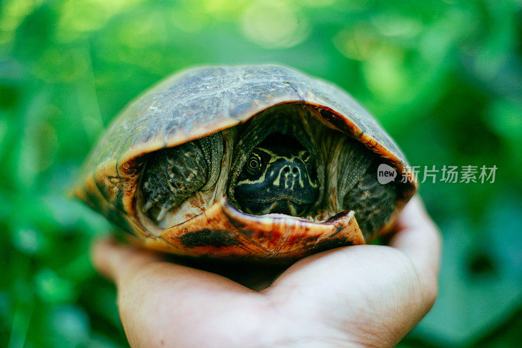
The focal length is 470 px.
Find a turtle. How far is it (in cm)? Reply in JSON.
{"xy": [246, 166], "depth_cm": 15.0}
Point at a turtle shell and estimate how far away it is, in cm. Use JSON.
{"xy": [213, 115], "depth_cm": 12.8}
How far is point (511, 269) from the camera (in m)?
0.22
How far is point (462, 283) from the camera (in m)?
0.22
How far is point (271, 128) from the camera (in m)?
0.15
